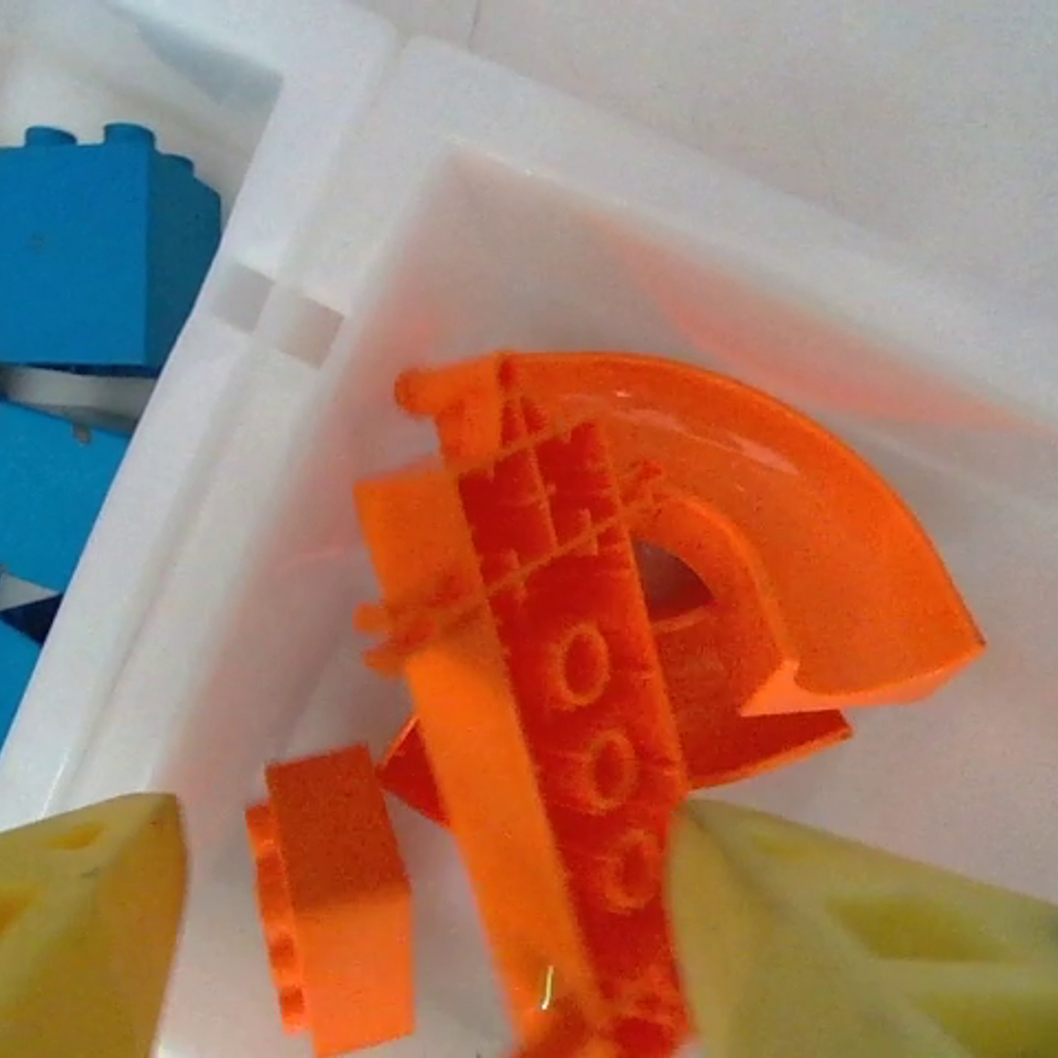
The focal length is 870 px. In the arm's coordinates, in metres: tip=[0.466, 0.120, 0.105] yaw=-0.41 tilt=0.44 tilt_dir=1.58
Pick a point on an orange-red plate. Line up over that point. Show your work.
Orange-red plate: at (534, 706)
Spot straight below the gripper: (455, 785)
Gap right in the image ≈ 0.010 m
Gap up in the image ≈ 0.010 m
Image right, in the arm's axes = (cos(yaw), sin(yaw)) = (cos(-0.41), sin(-0.41)) = (0.917, -0.399)
Image up, in the arm's axes = (-sin(yaw), cos(yaw)) = (0.399, 0.917)
Move = gap right × image right + gap up × image up = 0.010 × (0.917, -0.399) + 0.010 × (0.399, 0.917) = (0.013, 0.005) m
New position = tip + move = (0.466, 0.120) + (0.013, 0.005) = (0.479, 0.125) m
Length of the move = √(0.013² + 0.005²) = 0.014 m
Lined up already (within 0.02 m)? 0.014 < 0.02, so yes
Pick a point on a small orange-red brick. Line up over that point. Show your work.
Small orange-red brick: at (336, 893)
Spot straight below the gripper: (455, 785)
Gap right in the image ≈ -0.023 m
Gap up in the image ≈ -0.029 m
Image right, in the arm's axes = (cos(yaw), sin(yaw)) = (cos(-0.41), sin(-0.41)) = (0.917, -0.399)
Image up, in the arm's axes = (-sin(yaw), cos(yaw)) = (0.399, 0.917)
Move = gap right × image right + gap up × image up = -0.023 × (0.917, -0.399) + (-0.029) × (0.399, 0.917) = (-0.033, -0.017) m
New position = tip + move = (0.466, 0.120) + (-0.033, -0.017) = (0.433, 0.103) m
Length of the move = √((-0.033)² + (-0.017)²) = 0.037 m
Lined up already (within 0.02 m)? 0.037 ≥ 0.02, so no
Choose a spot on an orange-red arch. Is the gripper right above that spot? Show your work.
Orange-red arch: at (796, 552)
Spot straight below the gripper: (455, 785)
Gap right in the image ≈ 0.048 m
Gap up in the image ≈ 0.027 m
Image right, in the arm's axes = (cos(yaw), sin(yaw)) = (cos(-0.41), sin(-0.41)) = (0.917, -0.399)
Image up, in the arm's axes = (-sin(yaw), cos(yaw)) = (0.399, 0.917)
Move = gap right × image right + gap up × image up = 0.048 × (0.917, -0.399) + 0.027 × (0.399, 0.917) = (0.055, 0.006) m
New position = tip + move = (0.466, 0.120) + (0.055, 0.006) = (0.521, 0.126) m
Length of the move = √(0.055² + 0.006²) = 0.055 m
Lined up (within 0.02 m)? 0.055 ≥ 0.02, so no
